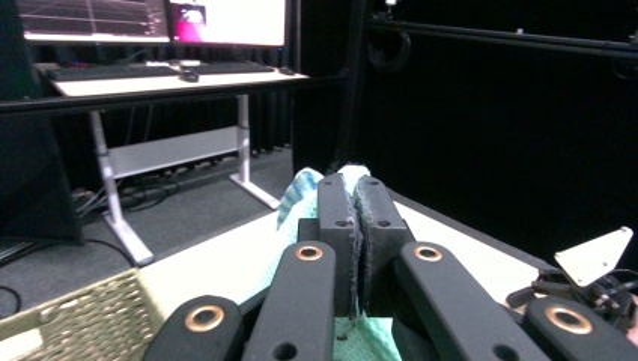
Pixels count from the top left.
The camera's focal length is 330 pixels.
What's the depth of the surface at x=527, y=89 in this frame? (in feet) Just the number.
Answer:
4.1
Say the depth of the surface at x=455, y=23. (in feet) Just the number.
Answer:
4.5
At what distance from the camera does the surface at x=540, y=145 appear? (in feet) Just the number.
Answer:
4.2
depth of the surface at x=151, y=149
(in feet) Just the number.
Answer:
5.5
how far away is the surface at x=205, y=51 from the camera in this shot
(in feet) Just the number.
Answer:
6.4
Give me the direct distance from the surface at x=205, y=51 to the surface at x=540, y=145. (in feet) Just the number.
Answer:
6.0
